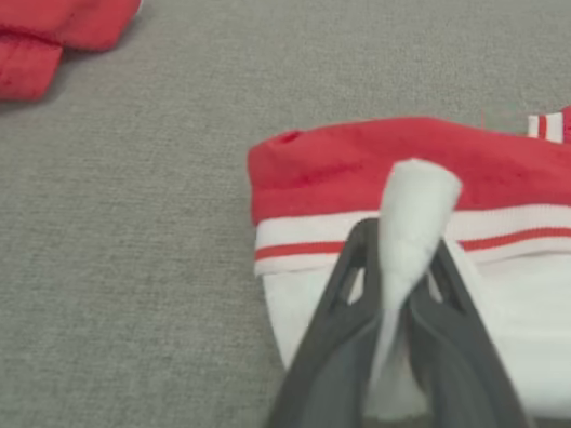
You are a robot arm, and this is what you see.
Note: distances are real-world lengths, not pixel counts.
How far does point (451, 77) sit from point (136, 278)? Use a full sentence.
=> Taking depth into account, point (136, 278) and point (451, 77) are 6.9 in apart.
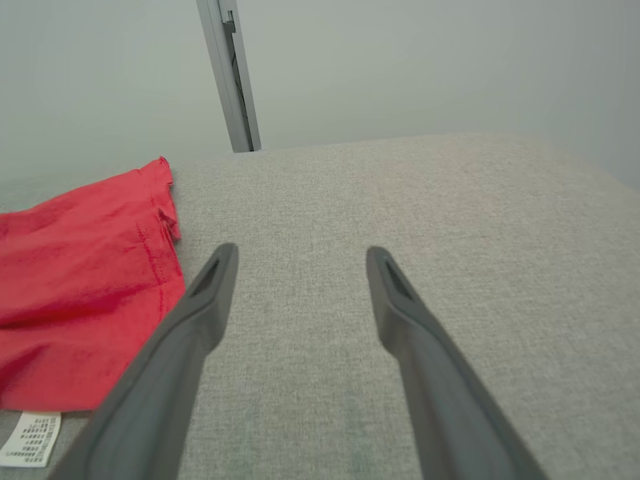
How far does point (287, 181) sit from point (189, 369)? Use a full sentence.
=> Taking depth into account, point (189, 369) and point (287, 181) are 10.4 in apart.
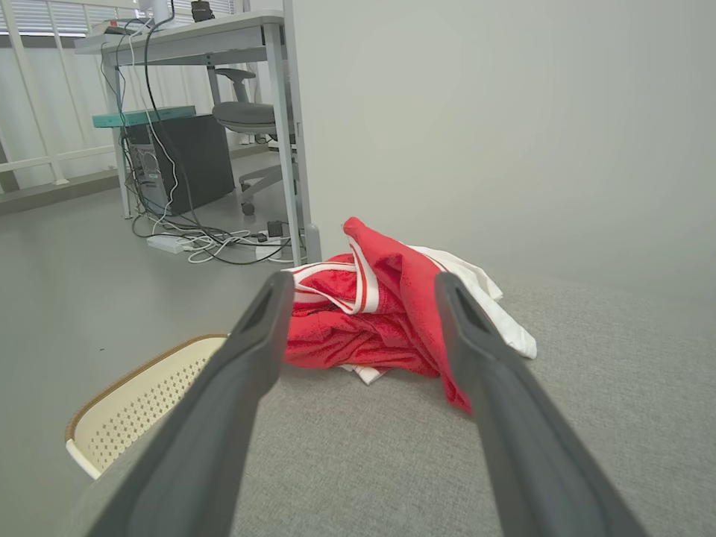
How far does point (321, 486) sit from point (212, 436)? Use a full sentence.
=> Taking depth into account, point (212, 436) and point (321, 486) are 7.6 in apart.
